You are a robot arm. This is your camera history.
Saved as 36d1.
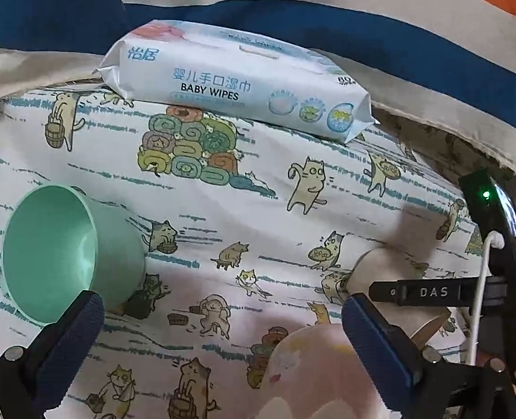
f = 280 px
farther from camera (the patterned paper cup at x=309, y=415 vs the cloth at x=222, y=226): cloth
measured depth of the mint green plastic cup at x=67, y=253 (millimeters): 181
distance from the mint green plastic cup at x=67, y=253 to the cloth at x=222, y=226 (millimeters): 131
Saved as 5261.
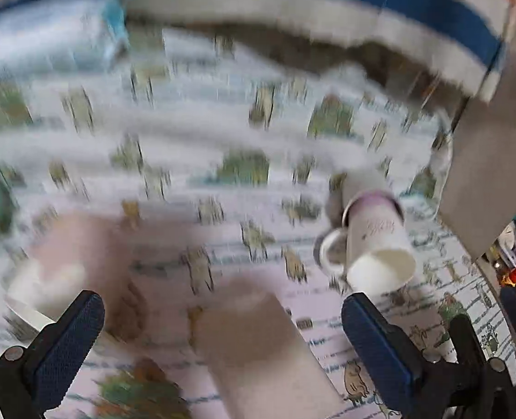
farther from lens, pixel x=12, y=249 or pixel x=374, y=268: pixel x=374, y=268
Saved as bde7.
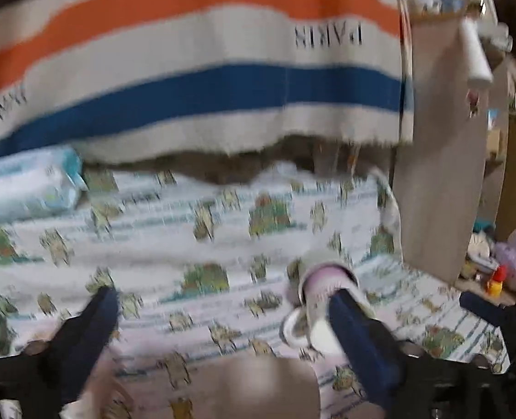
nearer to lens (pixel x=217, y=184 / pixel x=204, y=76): pixel x=204, y=76
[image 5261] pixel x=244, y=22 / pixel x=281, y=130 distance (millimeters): 201
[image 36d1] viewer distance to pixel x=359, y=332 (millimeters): 95
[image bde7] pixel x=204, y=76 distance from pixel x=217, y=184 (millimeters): 167
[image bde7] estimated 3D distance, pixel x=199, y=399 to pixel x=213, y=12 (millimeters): 439
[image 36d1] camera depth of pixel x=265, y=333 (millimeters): 225
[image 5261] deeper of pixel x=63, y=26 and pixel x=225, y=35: pixel x=225, y=35
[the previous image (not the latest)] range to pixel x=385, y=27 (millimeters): 300
